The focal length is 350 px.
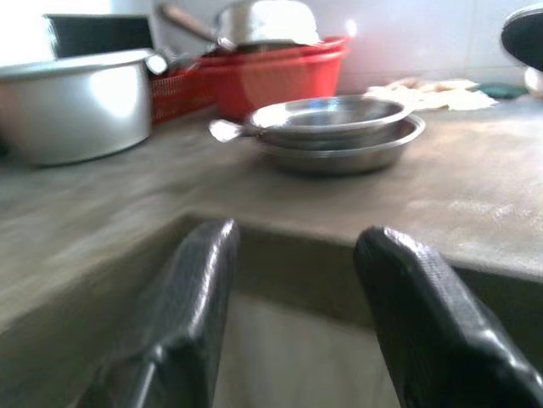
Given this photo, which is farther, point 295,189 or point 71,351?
point 295,189

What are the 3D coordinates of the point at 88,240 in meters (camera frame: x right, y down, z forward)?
(-0.140, 0.028, 0.259)

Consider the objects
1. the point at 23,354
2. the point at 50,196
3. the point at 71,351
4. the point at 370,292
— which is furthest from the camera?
the point at 50,196

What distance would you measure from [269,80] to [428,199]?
1.110ft

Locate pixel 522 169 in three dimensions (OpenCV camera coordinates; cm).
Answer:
(21.5, -2.9, 29.6)

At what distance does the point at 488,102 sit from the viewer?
20.62 inches

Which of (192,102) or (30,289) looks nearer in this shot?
(30,289)

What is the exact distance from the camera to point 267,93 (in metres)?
0.535

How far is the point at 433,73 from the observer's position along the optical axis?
2.170 feet

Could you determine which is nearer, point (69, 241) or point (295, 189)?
point (69, 241)

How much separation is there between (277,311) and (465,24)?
0.615 m

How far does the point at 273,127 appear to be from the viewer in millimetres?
303

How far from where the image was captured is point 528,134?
0.379 m

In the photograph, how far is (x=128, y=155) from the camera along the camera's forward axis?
1.547ft

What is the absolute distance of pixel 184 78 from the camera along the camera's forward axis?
671 mm

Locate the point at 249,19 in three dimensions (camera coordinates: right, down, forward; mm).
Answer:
(-37, -289, 540)

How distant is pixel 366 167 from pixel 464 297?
25.8 cm

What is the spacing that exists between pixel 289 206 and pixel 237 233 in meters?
0.182

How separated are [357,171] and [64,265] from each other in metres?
0.243

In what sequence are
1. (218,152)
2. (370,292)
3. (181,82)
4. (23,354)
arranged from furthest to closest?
(181,82) > (218,152) > (23,354) > (370,292)

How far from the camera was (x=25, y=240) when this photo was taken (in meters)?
0.270

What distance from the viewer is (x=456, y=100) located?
547 millimetres

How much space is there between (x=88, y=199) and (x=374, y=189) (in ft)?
0.887
